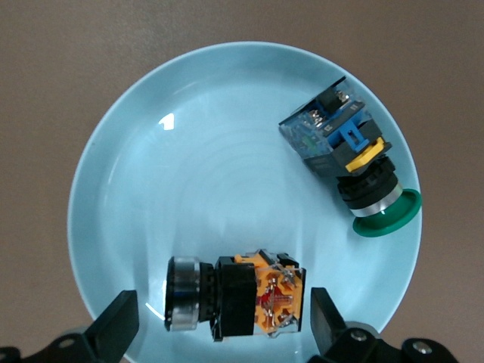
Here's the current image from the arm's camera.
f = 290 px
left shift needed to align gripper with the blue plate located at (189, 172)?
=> Yes.
